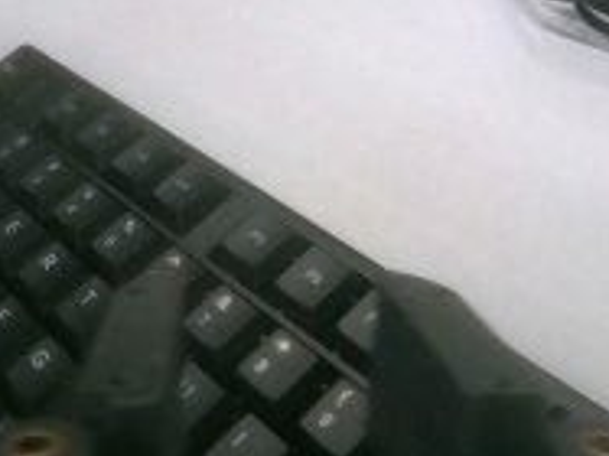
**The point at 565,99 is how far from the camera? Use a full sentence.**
Measured from the camera, the point at 565,99 is 22.9 cm away.

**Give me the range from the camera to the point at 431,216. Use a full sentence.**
The z-distance from the camera to the point at 431,216 is 20.5 cm.

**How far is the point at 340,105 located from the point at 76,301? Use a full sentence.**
The actual distance between the point at 340,105 and the point at 76,301 is close to 11.2 cm.

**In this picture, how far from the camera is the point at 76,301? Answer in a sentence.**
The camera's distance to the point at 76,301 comes out to 17.1 cm.

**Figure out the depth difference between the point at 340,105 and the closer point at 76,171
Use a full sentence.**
Behind the point at 76,171, at a greater camera distance, sits the point at 340,105, by 3.6 cm.

